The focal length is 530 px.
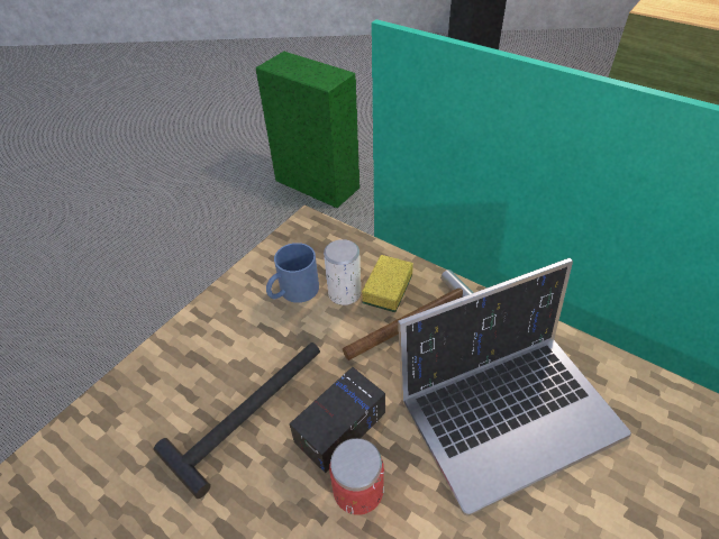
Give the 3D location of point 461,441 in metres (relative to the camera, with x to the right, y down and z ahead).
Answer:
(0.159, 0.270, 0.830)

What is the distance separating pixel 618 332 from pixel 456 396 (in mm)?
671

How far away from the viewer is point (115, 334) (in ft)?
6.44

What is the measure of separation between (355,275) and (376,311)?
0.09m

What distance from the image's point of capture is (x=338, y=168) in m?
2.28

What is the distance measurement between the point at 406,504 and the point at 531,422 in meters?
0.24

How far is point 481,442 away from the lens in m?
0.83

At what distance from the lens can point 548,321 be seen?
0.92m

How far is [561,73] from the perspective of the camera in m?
1.02

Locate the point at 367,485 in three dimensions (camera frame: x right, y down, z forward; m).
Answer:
(0.011, 0.287, 0.705)

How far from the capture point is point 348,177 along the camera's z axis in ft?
7.82

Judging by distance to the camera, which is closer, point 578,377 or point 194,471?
point 194,471

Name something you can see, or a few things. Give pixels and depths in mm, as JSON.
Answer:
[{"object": "laptop", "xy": [501, 390], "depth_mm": 890}, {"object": "hammer", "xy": [227, 427], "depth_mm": 848}, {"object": "box", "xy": [338, 417], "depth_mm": 807}]

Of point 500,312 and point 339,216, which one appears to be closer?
point 500,312

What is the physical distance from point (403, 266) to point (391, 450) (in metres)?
0.37

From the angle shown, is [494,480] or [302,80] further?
[302,80]

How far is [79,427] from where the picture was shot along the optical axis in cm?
88.1

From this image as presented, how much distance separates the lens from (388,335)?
3.171 feet
